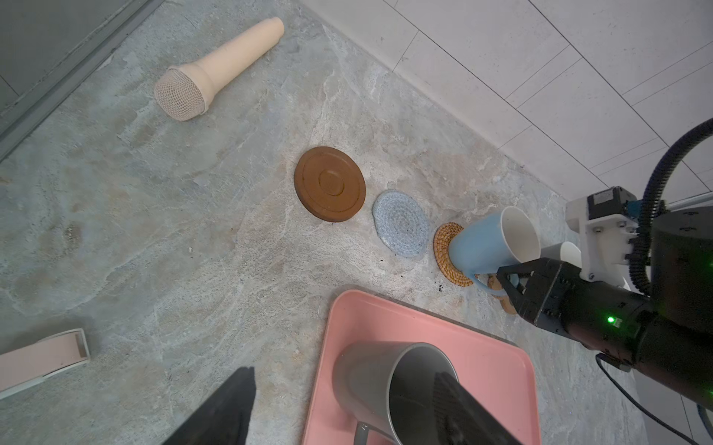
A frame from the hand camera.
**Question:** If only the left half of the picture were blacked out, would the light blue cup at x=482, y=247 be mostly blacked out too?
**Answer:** no

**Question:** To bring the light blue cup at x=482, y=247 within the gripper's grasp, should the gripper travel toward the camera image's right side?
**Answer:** yes

